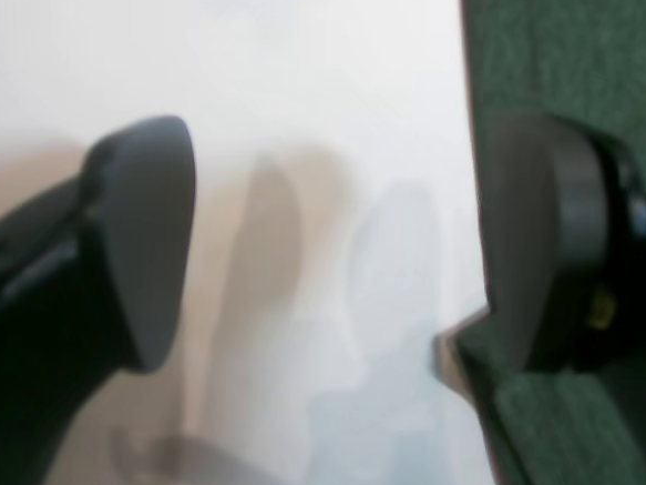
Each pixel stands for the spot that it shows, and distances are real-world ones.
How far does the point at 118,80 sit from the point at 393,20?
0.223ft

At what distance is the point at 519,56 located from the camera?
0.473ft

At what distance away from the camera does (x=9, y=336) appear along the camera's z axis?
2.73 inches

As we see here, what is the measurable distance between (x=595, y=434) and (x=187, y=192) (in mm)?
131

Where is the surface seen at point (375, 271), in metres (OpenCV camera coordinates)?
(0.014, 0.007, 0.155)

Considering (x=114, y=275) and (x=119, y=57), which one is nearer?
(x=114, y=275)

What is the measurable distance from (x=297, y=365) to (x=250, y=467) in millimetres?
31

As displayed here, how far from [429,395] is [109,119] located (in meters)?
0.108

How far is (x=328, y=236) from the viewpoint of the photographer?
153mm

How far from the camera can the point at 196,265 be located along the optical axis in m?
0.155

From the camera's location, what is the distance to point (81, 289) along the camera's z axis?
0.079 m

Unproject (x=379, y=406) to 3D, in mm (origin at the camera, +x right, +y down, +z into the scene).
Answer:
(15, 43, 164)

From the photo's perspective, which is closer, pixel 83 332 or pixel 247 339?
pixel 83 332

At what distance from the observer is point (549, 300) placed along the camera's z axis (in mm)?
80

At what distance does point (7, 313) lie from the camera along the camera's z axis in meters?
0.068

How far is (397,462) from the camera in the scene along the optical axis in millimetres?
168

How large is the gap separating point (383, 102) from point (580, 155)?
7.7 cm

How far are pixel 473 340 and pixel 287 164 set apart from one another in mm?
67

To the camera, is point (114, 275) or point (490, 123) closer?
point (114, 275)

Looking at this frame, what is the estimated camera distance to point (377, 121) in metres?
0.147

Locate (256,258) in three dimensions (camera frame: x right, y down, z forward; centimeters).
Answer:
(-1.7, 0.4, 15.4)
